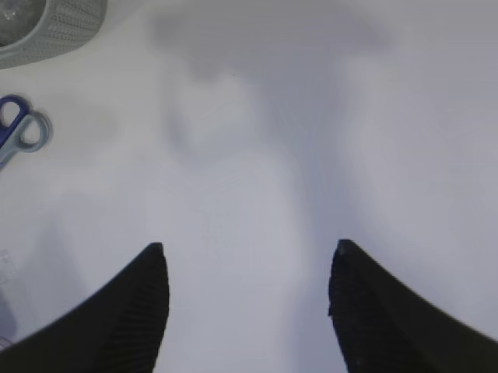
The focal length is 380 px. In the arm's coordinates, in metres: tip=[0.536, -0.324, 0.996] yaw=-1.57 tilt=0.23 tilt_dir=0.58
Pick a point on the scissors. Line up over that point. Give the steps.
Scissors: pixel (12, 143)
Going straight down, the gripper lands at: (273, 147)
Error right in the picture ≈ -0.223 m
Error up in the picture ≈ 0.002 m
Picture right, in the arm's axes = (cos(yaw), sin(yaw)) = (cos(-1.57), sin(-1.57)) = (0.001, -1.000)
Picture up, in the arm's axes = (-sin(yaw), cos(yaw)) = (1.000, 0.001)
Move = error right × picture right + error up × picture up = -0.223 × (0.001, -1.000) + 0.002 × (1.000, 0.001) = (0.002, 0.223) m
Goal = tip + move = (0.536, -0.324) + (0.002, 0.223) = (0.538, -0.101) m
Length of the move = √(0.002² + 0.223²) = 0.223 m
Lined up before moving (within 0.02 m)? 0.223 ≥ 0.02, so no
